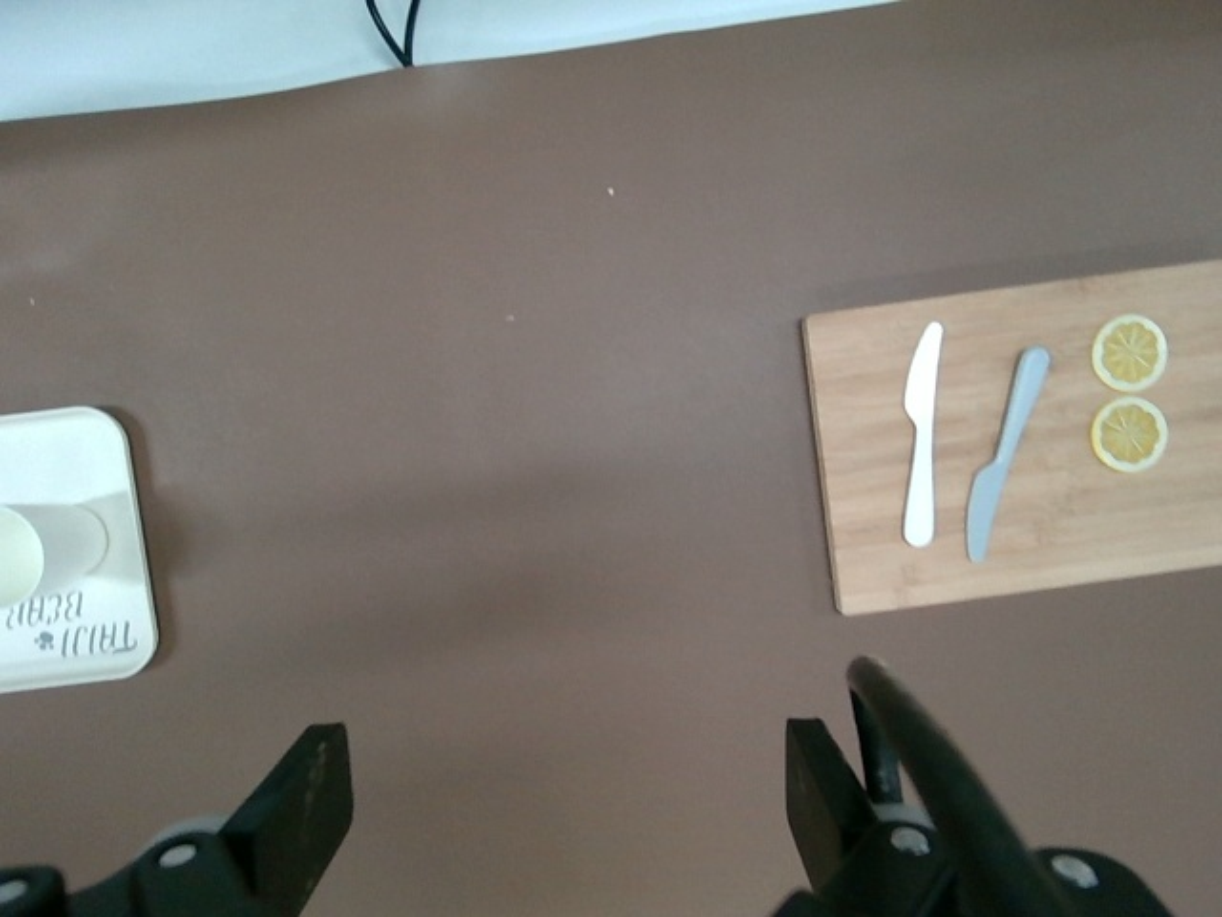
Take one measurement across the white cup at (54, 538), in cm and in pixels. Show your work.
Real span ≈ 6.6 cm
Edges: (54, 505), (54, 591)
Span in the image = 591 − 505 = 86 px
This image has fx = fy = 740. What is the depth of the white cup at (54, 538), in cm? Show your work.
Distance = focal length × real span / span in the image = 740 × 6.6 / 86 = 56.8 cm
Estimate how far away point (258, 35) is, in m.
0.574
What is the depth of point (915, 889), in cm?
9.4
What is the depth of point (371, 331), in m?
0.585
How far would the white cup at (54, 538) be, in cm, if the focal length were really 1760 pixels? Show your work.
Distance = focal length × real span / span in the image = 1760 × 6.6 / 86 = 135.1 cm
